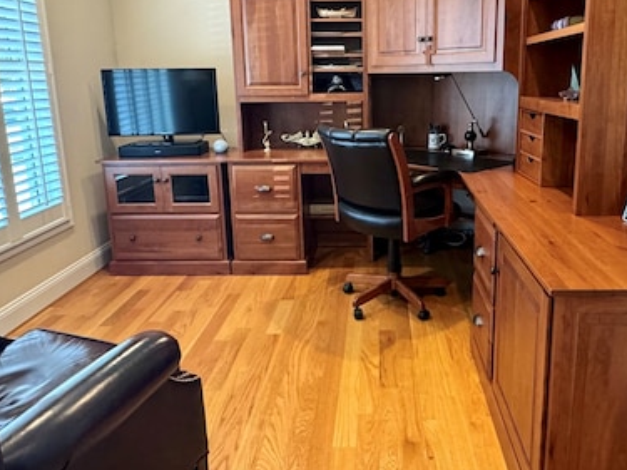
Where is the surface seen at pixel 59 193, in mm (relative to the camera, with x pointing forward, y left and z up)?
(3346, 1582, 261)

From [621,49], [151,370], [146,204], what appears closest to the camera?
[151,370]

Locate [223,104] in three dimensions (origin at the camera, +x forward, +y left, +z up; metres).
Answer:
(4.10, 0.69, 0.99)

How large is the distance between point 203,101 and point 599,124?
2586mm

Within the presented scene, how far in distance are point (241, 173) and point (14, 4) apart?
1588mm

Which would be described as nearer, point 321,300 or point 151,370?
point 151,370

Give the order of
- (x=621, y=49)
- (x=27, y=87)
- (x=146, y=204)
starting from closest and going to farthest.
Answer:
(x=621, y=49) < (x=27, y=87) < (x=146, y=204)

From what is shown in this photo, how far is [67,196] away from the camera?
11.3 feet

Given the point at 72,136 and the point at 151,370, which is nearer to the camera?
the point at 151,370

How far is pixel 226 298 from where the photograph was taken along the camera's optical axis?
11.0ft

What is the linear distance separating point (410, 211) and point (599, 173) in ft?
3.06

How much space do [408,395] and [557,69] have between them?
169 centimetres

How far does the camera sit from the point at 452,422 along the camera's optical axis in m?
2.12

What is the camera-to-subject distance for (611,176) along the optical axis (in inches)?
75.8

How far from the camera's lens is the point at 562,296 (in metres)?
1.37

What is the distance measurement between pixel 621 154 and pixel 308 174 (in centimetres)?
235

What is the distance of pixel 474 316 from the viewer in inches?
98.1

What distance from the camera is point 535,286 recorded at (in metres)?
1.51

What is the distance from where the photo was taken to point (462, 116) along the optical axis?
389 cm

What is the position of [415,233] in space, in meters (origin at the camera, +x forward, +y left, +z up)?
(2.77, -0.51, 0.01)

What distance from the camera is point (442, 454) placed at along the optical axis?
6.36 ft

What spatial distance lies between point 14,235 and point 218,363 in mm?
1358

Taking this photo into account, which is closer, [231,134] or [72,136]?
[72,136]
